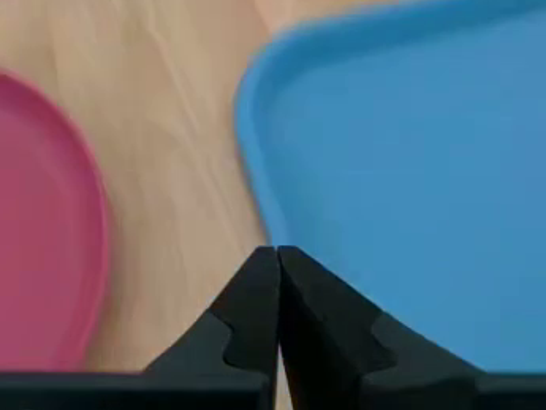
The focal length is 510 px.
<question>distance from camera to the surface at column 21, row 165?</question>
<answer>It's roughly 28 cm from the lens.</answer>
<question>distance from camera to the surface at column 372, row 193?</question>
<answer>It's roughly 29 cm from the lens.</answer>
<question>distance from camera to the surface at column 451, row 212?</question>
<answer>It's roughly 28 cm from the lens.</answer>
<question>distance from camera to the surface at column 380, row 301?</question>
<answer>It's roughly 26 cm from the lens.</answer>
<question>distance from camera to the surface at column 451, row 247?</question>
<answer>It's roughly 28 cm from the lens.</answer>
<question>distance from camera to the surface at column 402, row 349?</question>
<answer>It's roughly 7 cm from the lens.</answer>
